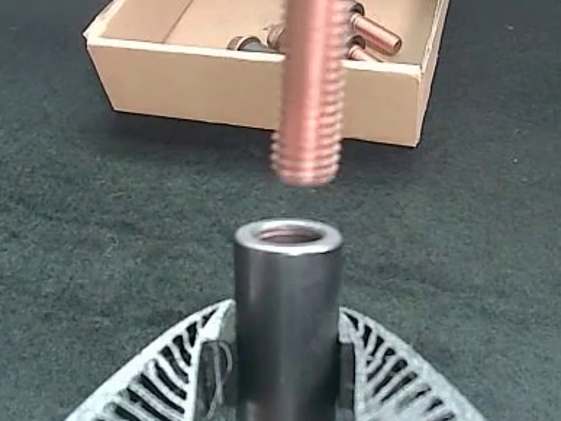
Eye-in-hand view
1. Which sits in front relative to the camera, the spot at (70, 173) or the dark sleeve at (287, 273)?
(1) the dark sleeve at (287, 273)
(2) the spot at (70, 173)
1
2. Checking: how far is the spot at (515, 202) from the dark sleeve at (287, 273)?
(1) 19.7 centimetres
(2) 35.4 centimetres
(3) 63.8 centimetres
1
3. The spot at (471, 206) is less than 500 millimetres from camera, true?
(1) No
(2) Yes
2
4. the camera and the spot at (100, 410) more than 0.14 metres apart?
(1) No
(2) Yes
1
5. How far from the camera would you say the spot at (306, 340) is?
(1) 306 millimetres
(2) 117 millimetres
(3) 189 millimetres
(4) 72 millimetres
2
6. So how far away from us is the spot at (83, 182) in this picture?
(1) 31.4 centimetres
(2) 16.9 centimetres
1
